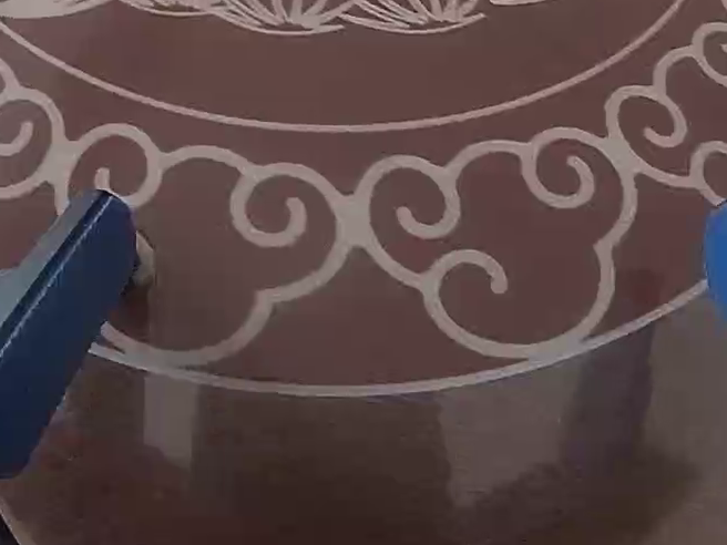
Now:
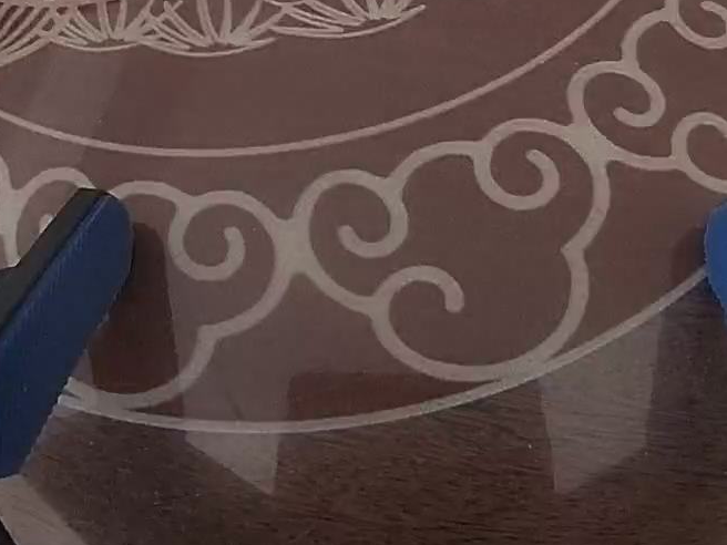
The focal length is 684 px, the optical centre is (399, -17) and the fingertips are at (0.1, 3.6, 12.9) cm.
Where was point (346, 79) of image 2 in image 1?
[408, 72]
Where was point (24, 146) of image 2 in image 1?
[82, 98]
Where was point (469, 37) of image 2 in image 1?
[521, 48]
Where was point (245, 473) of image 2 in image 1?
[294, 431]
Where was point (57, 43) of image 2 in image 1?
[121, 1]
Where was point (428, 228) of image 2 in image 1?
[477, 216]
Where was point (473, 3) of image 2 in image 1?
[526, 18]
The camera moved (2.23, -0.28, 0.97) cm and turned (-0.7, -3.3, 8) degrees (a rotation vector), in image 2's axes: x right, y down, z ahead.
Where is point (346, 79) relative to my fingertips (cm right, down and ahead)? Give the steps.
In image 1: (408, 72)
Lens distortion: small
Without the rotation = (408, 72) rotated by (0.7, 3.3, -8) degrees = (459, 59)
Shift in x = 459 - 346 = 113 px
Pixels from centre = 459 - 399 = 60 px
Depth = (focal length * move right - pixels from centre * move ahead) / shift = (684 * 2.23 - 60 * 0.97) / 113 = (1525.32 - 58.2) / 113 = 1467.12 / 113 = 13.0 cm
Right of the camera = (x - centre x) * depth / focal length = (346 - 399) * 13.0 / 684 = -1.0 cm
Down from the camera = (y - centre y) * depth / focal length = (79 - (-17)) * 13.0 / 684 = 1.8 cm
From the fingertips = (right, down, depth) - fingertips = (-1.0, 1.8, 13.0) - (0.1, 3.6, 12.9) = (-1.1, -1.8, 0.1) cm
Between the fingers? maybe
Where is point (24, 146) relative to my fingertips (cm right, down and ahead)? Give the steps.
In image 1: (82, 98)
Lens distortion: too large to triangulate
Depth by eye ≈ 11.8 cm
Right of the camera ≈ -7.4 cm
Down from the camera ≈ 3.2 cm
From the fingertips = (right, down, depth) - fingertips = (-7.4, 3.2, 11.8) - (0.1, 3.6, 12.9) = (-7.5, -0.4, -1.1) cm
Between the fingers? no
